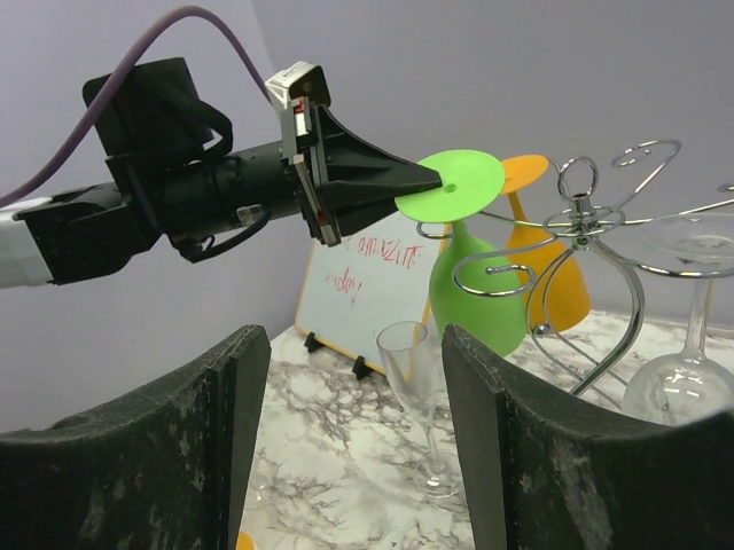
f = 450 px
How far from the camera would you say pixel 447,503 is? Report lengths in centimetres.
Maybe 51.3cm.

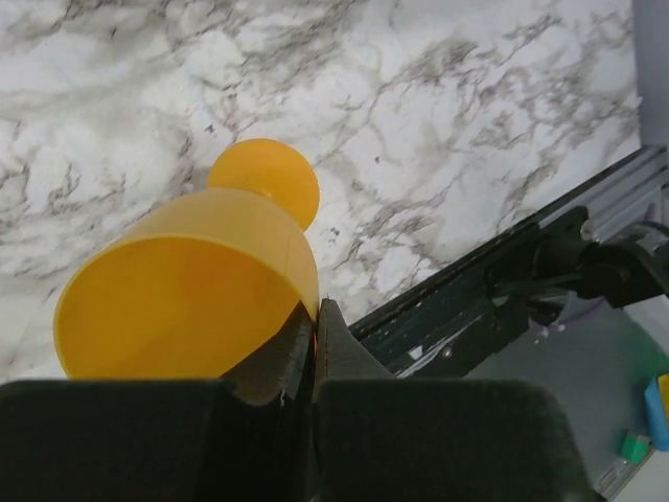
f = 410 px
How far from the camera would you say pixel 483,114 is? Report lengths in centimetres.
Maybe 44.0cm.

